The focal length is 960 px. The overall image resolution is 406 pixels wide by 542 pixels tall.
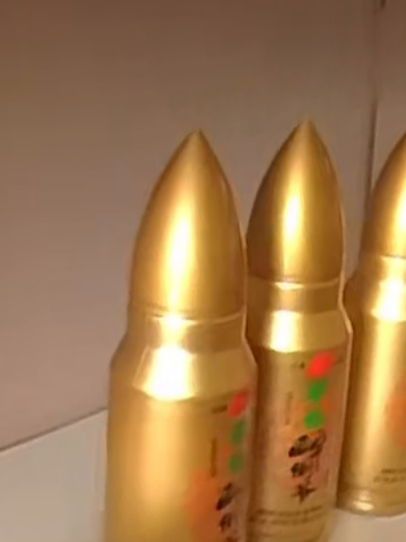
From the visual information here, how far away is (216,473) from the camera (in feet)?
1.496

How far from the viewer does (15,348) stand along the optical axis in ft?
3.354

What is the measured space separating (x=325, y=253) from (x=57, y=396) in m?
0.624

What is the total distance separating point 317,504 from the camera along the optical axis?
535 millimetres

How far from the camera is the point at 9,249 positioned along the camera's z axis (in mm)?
939

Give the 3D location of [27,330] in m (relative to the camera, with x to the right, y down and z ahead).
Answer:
(-0.182, 0.063, 1.017)

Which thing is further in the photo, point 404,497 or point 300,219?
point 404,497

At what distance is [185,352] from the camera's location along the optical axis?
438mm

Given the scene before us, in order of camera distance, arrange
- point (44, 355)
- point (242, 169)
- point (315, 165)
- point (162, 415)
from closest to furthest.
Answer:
point (162, 415)
point (315, 165)
point (44, 355)
point (242, 169)

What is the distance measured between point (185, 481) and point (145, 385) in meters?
0.050

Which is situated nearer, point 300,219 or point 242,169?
point 300,219

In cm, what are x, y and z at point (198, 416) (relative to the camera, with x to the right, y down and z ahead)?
(-0.2, 6.8, 44.4)

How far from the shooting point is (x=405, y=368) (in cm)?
57.2

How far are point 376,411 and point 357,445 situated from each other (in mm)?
27

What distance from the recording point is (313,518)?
539 mm

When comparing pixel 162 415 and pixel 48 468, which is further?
pixel 48 468

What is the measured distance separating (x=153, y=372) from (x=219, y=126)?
67.4 centimetres

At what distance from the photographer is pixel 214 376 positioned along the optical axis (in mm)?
447

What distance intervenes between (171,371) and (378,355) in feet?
0.580

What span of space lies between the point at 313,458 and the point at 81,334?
22.81 inches

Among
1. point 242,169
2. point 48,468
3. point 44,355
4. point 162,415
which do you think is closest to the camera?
point 162,415

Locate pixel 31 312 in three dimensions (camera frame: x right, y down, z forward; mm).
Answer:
(-176, 44, 1006)

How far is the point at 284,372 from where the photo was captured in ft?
1.678
